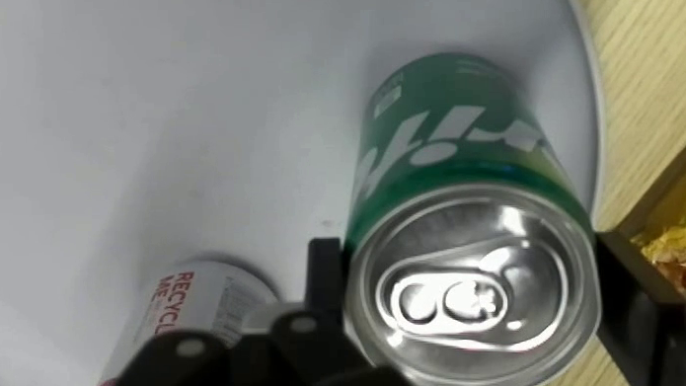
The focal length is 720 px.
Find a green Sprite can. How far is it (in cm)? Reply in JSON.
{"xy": [471, 284], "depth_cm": 14.9}
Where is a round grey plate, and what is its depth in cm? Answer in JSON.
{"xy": [115, 23], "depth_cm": 23.3}
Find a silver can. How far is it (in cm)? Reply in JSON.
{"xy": [203, 297], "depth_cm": 24.0}
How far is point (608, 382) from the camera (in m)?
0.295
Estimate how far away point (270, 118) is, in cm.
24.6
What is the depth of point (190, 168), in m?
0.253
